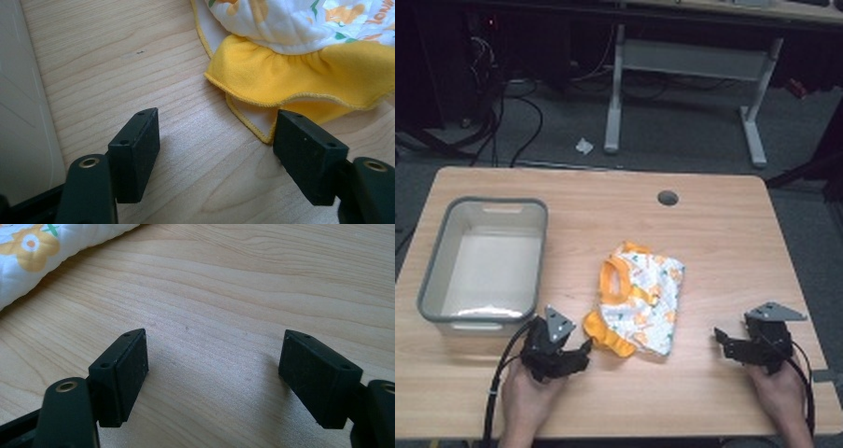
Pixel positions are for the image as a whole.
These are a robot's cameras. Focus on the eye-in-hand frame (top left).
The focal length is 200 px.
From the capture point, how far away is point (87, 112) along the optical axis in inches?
4.58

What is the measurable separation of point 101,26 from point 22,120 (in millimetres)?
98

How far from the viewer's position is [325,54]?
0.310 feet

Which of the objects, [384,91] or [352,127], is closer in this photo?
[384,91]

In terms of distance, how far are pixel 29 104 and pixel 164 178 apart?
73 mm

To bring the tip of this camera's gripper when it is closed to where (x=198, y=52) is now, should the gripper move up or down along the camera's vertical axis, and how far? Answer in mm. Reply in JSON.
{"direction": "up", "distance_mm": 48}

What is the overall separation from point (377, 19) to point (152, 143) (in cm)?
15.1

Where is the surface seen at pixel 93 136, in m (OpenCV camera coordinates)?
(-0.056, 0.014, 0.109)

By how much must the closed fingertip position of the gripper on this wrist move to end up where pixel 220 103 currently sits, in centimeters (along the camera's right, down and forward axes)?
(0.3, -1.1, 0.7)

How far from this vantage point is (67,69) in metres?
0.132

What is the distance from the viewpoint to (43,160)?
0.085 meters

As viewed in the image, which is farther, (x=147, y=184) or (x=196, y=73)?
(x=196, y=73)

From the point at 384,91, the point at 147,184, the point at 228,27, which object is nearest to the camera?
the point at 384,91

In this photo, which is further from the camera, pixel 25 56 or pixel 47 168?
pixel 25 56

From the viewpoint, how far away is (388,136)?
4.35 inches

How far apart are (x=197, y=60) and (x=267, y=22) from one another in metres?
0.052

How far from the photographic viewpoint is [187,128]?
4.42 inches

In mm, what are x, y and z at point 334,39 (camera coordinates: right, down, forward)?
(66, -35, 95)

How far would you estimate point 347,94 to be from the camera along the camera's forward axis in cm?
8.6

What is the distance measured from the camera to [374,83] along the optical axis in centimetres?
7.7

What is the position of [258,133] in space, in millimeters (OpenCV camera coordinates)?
(34, 12, 110)

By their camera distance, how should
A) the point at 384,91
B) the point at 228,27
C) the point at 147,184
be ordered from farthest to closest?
the point at 228,27 > the point at 147,184 > the point at 384,91

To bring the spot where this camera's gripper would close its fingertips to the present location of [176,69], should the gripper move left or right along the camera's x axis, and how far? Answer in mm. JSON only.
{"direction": "left", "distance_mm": 24}

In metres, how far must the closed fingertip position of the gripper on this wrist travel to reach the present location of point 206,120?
0.006

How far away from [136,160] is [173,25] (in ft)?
0.397

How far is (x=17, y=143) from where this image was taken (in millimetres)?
75

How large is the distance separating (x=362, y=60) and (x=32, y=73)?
16.6 centimetres
